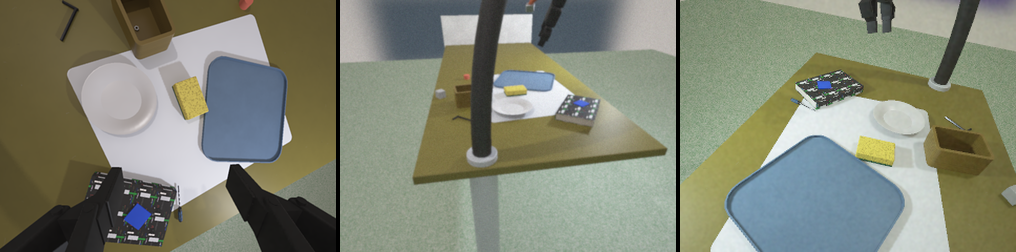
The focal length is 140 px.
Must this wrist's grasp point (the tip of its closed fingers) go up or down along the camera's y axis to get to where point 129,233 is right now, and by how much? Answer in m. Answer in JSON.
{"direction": "down", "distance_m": 0.217}

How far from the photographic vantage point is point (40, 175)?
31.0 cm

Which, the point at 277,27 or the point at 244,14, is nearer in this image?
the point at 244,14

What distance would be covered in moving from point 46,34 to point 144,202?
43.8 centimetres

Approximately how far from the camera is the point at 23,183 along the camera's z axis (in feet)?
0.995

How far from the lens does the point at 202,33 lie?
0.395 m

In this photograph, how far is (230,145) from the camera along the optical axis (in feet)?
1.380

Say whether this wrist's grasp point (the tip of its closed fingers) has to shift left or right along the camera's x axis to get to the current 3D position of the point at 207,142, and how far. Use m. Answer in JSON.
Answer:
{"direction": "right", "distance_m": 0.106}

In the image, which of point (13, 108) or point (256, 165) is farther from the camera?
point (256, 165)

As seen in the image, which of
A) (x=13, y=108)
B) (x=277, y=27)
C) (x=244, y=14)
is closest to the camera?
(x=13, y=108)

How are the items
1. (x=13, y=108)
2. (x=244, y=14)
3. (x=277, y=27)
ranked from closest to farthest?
1. (x=13, y=108)
2. (x=244, y=14)
3. (x=277, y=27)

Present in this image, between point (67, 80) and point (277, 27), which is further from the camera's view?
point (277, 27)

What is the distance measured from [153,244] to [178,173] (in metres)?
0.179

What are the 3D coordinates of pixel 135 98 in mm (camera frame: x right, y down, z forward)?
(-82, -68, 351)

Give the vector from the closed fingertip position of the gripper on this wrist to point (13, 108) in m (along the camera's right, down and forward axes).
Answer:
(-0.334, -0.077, 0.189)

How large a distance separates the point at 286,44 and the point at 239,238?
189.2cm

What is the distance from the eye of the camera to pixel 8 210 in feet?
0.979

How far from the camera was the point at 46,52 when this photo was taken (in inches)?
12.13

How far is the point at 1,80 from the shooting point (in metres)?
0.290

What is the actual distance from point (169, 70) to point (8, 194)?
46.0cm

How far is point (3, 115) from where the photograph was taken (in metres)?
0.293

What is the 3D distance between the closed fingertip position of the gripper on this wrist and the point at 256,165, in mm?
451

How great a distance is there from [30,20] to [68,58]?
102mm

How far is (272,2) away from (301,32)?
14.9 centimetres

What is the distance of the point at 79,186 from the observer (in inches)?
12.98

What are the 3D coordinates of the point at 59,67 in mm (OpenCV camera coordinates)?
(-244, -132, 315)

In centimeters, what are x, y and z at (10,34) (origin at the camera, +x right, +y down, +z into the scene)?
(-33.0, -19.1, 29.2)
